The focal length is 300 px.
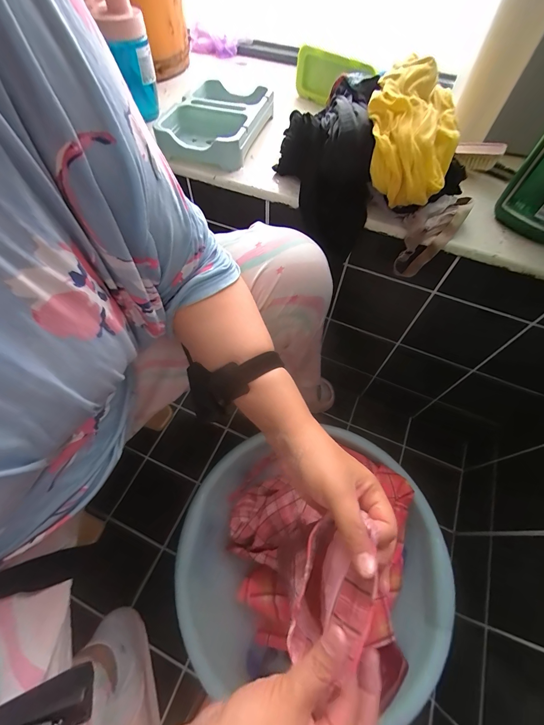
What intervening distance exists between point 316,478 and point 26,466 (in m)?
0.216

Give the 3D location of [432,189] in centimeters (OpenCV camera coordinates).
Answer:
(19.8, -21.3, 36.6)

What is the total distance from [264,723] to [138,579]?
0.533 meters

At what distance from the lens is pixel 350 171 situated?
0.403 meters

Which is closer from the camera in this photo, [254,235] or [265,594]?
[254,235]

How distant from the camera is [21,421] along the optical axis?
18.2 centimetres

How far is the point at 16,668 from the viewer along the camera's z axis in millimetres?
261

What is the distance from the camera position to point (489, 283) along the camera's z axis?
430 millimetres

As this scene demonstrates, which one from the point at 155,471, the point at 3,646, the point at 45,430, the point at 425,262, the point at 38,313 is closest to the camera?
the point at 38,313

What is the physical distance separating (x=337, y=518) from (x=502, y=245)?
0.424 meters

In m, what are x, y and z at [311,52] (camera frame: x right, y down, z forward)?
(0.074, -0.580, 0.557)

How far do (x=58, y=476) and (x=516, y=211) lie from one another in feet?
2.089

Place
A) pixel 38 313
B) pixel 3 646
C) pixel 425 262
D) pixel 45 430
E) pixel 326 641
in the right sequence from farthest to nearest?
pixel 425 262
pixel 3 646
pixel 326 641
pixel 45 430
pixel 38 313

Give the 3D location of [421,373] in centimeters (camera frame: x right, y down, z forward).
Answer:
(32.8, 2.4, 65.3)

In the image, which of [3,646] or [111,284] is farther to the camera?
[3,646]

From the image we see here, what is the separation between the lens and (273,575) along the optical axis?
1.605ft

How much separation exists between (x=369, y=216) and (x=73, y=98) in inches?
14.92

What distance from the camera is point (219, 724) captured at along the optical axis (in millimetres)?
201

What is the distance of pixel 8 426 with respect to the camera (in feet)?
0.578

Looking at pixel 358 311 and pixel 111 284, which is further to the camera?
pixel 358 311

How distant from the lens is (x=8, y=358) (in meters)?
0.163

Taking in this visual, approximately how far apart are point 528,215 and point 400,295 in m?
0.184

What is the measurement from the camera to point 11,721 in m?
0.209
